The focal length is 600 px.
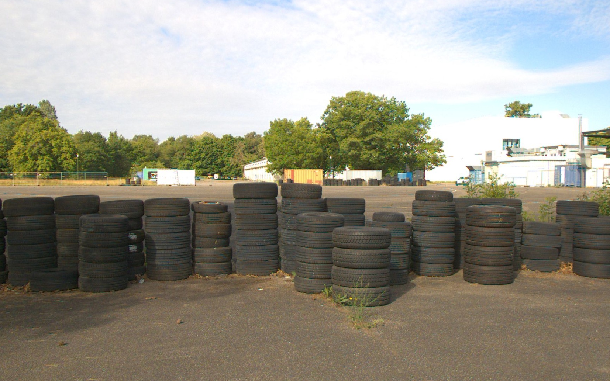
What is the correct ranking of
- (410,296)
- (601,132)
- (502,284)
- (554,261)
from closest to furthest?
(410,296) → (502,284) → (554,261) → (601,132)

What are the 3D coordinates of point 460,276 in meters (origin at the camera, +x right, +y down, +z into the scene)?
(2.29, 1.21, 8.83)

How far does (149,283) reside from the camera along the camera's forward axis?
8265 millimetres

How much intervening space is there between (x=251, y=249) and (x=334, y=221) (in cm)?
183

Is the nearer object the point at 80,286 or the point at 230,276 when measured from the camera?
the point at 80,286

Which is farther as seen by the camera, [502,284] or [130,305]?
[502,284]

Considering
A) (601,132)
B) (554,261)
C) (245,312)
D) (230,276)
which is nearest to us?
(245,312)

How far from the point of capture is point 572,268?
9.58 metres

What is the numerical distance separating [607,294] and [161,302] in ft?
18.4

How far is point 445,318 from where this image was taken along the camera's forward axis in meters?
6.22

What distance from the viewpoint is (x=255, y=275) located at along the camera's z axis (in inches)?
340

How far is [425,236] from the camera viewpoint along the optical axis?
8818 millimetres

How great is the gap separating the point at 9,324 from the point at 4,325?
0.07 m

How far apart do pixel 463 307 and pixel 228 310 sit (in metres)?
2.63

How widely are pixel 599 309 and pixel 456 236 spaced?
2.43 meters

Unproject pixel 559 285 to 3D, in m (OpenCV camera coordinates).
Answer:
(3.52, 1.25, 8.31)

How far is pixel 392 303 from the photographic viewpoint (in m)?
6.89

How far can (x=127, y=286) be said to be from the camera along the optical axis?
780 centimetres

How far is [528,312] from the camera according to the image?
6580 mm

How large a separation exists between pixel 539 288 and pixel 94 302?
18.7ft

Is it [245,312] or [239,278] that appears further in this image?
[239,278]

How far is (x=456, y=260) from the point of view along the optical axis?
8804 millimetres

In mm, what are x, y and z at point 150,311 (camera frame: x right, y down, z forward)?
(-1708, 1276, 6568)
